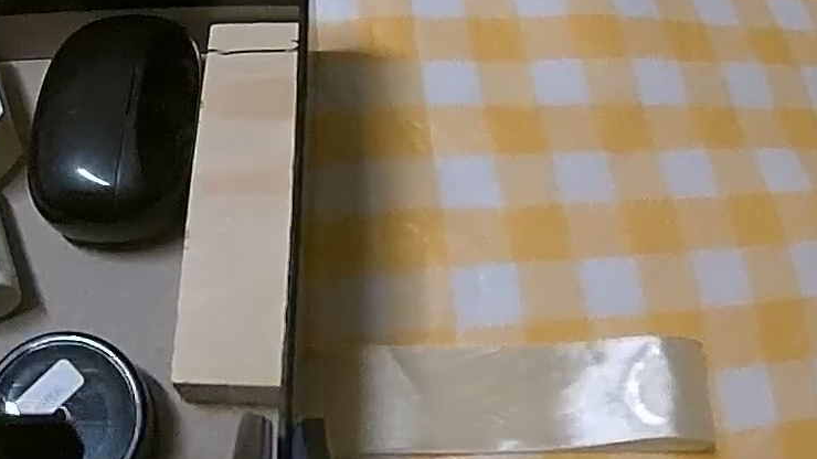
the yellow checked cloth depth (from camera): 28 centimetres
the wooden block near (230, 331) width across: 3 centimetres
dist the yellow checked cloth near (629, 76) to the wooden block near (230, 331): 17 centimetres
